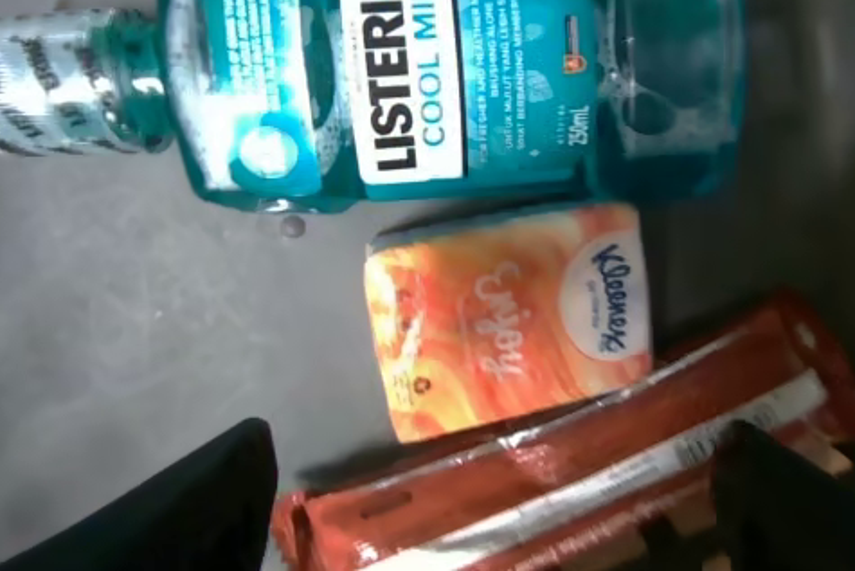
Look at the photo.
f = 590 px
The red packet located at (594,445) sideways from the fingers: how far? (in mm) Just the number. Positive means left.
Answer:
-30
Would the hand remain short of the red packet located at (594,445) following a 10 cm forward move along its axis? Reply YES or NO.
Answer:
NO
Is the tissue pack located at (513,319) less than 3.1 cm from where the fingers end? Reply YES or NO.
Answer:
NO
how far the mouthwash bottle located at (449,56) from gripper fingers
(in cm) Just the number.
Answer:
8.2
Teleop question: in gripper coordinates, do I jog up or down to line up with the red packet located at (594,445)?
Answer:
down
